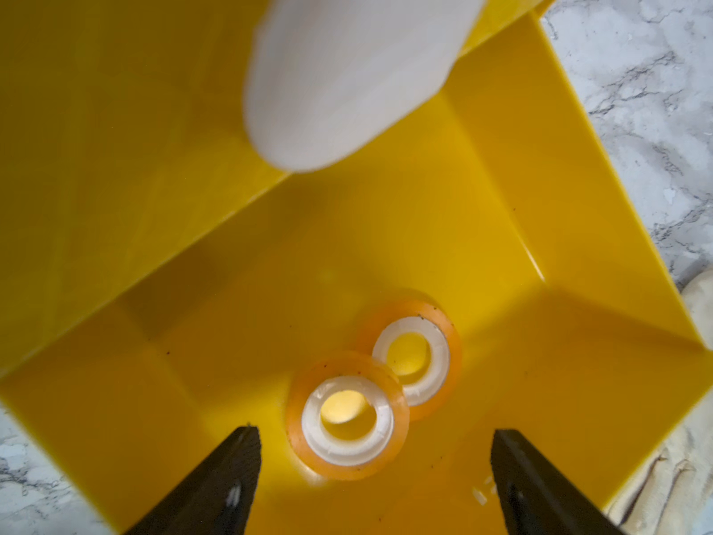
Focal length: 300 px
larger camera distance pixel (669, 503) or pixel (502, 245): Pixel (669, 503).
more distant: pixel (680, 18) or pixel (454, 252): Pixel (680, 18).
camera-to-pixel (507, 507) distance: 8cm.
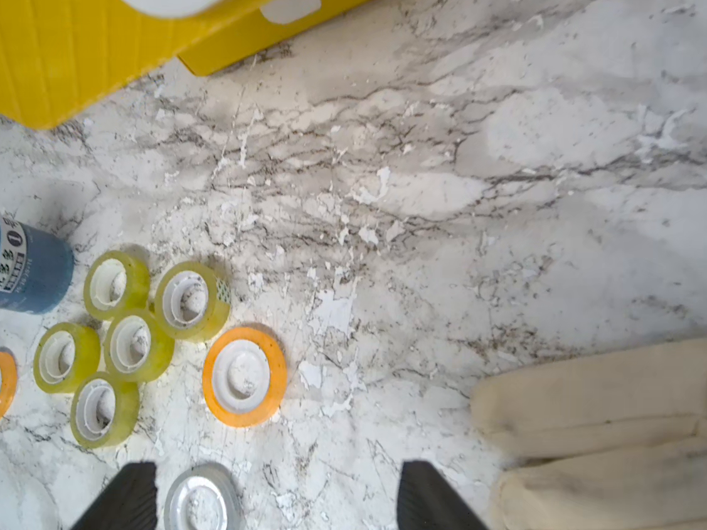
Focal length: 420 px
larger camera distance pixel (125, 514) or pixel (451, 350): Pixel (451, 350).
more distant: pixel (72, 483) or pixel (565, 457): Pixel (72, 483).
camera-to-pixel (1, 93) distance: 12cm.
